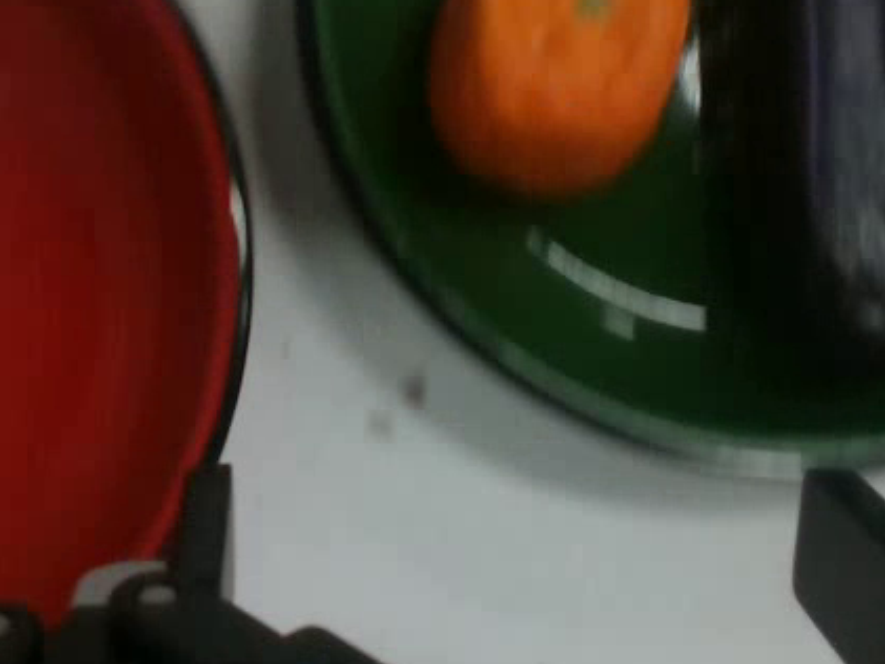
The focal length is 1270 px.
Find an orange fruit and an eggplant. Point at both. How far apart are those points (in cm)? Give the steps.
Orange fruit: at (553, 40), depth ≈ 27.6 cm
Eggplant: at (844, 87), depth ≈ 28.7 cm
Difference in the image plane ≈ 6.7 cm
Depth difference = 28.7 - 27.6 = 1.1 cm
Straight-line distance = √(difference in the image plane² + depth difference²) = √(6.7² + 1.1²) = 6.8 cm
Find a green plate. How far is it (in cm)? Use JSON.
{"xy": [404, 190], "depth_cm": 30.6}
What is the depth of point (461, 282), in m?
0.293
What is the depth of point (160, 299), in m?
0.308
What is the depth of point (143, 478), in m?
0.296
